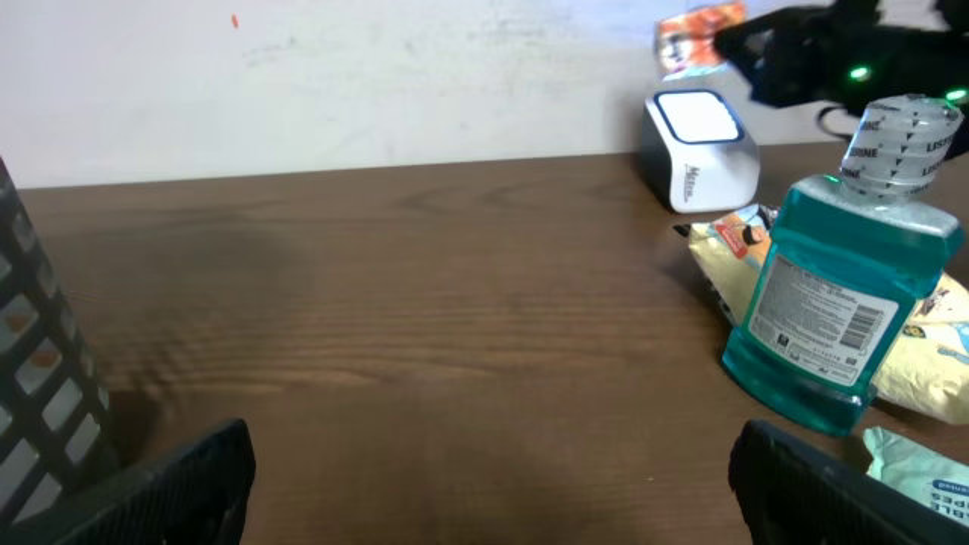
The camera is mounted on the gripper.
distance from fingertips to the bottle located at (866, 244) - 22 cm
